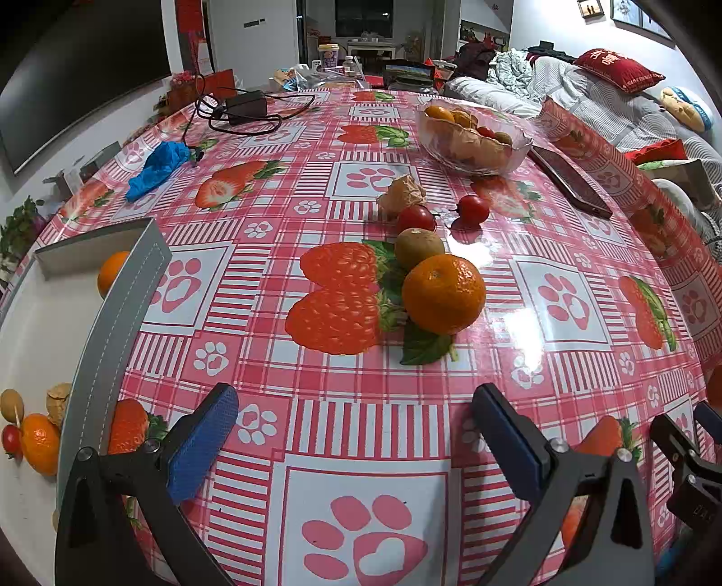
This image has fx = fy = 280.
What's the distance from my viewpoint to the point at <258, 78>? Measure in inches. 115.5 in
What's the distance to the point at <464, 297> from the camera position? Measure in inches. 4.2 in
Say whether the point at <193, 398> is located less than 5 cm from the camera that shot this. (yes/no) no
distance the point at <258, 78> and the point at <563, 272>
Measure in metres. 4.703 m
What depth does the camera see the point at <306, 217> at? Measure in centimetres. 18.0 cm
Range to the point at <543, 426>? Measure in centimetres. 9.8 cm
